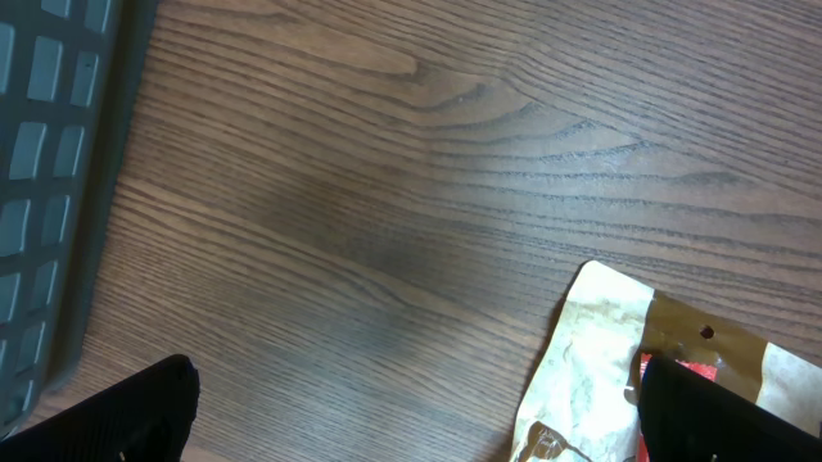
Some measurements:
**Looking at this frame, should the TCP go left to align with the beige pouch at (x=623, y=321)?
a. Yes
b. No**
b. No

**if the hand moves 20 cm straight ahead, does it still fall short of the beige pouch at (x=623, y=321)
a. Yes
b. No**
b. No

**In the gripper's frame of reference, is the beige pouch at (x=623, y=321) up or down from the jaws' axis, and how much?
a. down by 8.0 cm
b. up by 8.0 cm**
a. down by 8.0 cm

